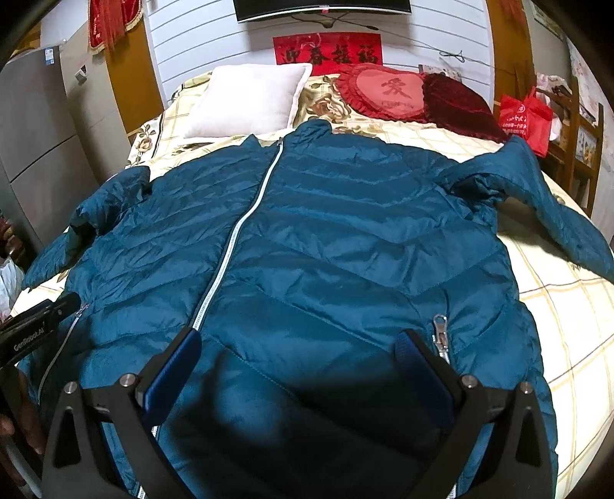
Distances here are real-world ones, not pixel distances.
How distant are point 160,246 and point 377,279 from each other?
22.8 centimetres

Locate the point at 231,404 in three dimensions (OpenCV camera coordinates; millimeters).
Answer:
(-36, 78, 110)

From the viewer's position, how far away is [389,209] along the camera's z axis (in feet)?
0.717

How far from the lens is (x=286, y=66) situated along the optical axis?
0.646 m

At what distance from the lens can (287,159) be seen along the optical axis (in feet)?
1.177

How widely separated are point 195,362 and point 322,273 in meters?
0.104

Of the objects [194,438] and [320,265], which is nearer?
[194,438]

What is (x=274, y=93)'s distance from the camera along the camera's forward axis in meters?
0.629

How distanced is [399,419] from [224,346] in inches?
4.43

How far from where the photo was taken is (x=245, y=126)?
2.109 feet

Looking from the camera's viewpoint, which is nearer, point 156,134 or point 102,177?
point 156,134

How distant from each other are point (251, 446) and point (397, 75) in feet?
3.899

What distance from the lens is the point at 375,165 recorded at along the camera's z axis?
1.007ft

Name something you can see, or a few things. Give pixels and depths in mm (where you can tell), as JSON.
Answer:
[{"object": "dark red cushion", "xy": [456, 104], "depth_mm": 678}, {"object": "red bag", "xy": [524, 119]}, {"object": "red heart cushion", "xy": [387, 92], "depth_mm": 735}]

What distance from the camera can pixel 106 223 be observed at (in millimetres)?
275

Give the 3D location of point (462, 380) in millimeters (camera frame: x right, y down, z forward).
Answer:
(60, 43, 61)

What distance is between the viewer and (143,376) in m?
0.065

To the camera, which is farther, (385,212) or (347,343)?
(385,212)
